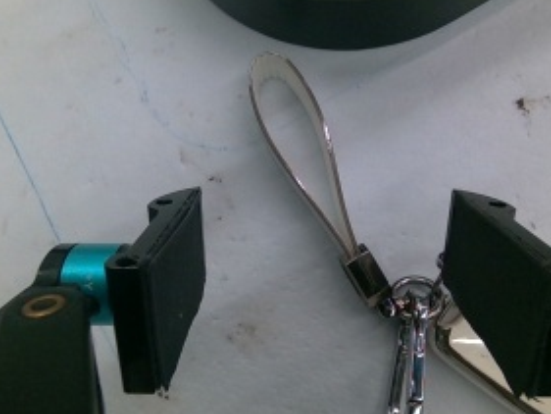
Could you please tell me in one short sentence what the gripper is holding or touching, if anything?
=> The gripper does not appear to be holding anything between its open jaws.
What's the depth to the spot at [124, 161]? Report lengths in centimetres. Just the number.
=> 16.1
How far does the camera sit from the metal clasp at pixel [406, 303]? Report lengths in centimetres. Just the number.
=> 13.4
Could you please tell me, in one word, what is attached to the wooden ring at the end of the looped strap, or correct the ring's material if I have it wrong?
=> Metal
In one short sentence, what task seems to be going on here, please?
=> The gripper seems to be getting ready to pick up the keychain with the looped strap.
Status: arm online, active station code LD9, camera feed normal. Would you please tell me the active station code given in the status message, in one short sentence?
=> The active station code is LD9.
